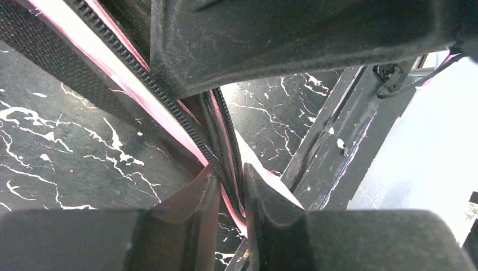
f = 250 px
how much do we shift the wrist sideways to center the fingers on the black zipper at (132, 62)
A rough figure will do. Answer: For the black zipper at (132, 62): 3 centimetres left.
